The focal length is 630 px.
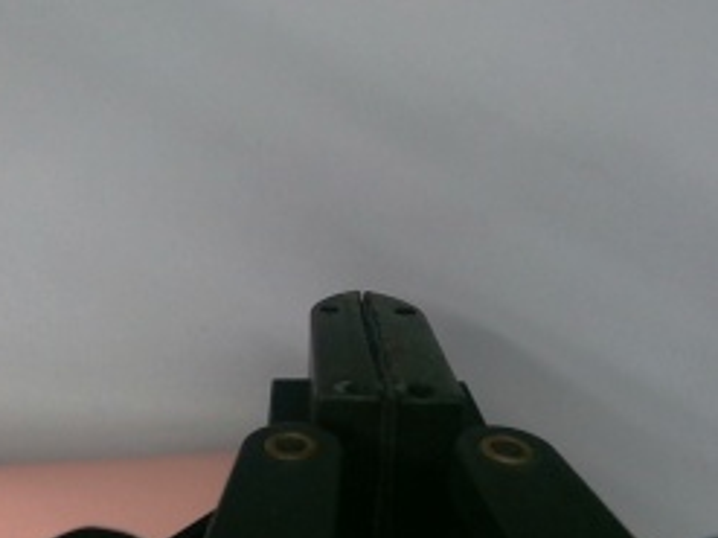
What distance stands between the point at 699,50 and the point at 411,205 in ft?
0.270

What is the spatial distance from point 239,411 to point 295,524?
0.208 feet

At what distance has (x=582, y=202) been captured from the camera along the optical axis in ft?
0.467

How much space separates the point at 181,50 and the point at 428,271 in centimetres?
7.9

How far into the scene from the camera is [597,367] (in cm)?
12.9

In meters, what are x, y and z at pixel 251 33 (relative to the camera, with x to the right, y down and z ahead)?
(-0.026, -0.057, 0.153)

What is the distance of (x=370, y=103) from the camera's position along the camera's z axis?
0.487ft

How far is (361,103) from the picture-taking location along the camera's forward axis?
0.148m

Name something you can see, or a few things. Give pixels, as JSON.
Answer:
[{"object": "handle", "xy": [45, 527]}]

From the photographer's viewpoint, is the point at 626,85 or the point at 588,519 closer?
the point at 588,519

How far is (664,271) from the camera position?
0.453 feet

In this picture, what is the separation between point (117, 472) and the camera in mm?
86

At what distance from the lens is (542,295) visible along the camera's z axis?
13.4 cm

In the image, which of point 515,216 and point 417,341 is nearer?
point 417,341

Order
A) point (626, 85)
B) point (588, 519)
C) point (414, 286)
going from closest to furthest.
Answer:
point (588, 519) < point (414, 286) < point (626, 85)

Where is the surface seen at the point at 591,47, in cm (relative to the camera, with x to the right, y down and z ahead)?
(5.5, -5.3, 15.9)

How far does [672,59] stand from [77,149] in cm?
14.1

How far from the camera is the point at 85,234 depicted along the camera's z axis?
13.0cm
